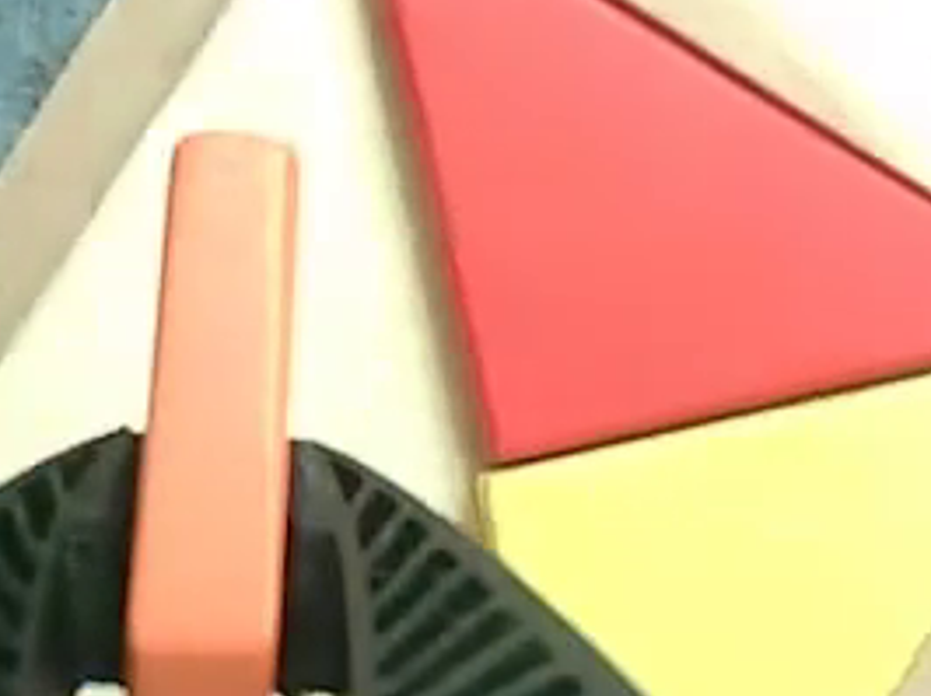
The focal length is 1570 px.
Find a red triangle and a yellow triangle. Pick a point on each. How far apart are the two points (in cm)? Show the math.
Red triangle: pixel (645, 204), depth ≈ 17.1 cm
Yellow triangle: pixel (785, 554), depth ≈ 16.9 cm
Gap in the image plane ≈ 4.0 cm
Depth gap = 17.1 − 16.9 = 0.2 cm
Straight-line distance = √(gap in the image plane² + depth gap²) = √(4.0² + 0.2²) = 4.0 cm
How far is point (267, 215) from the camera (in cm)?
11.7
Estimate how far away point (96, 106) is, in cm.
17.2
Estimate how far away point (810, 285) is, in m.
0.171
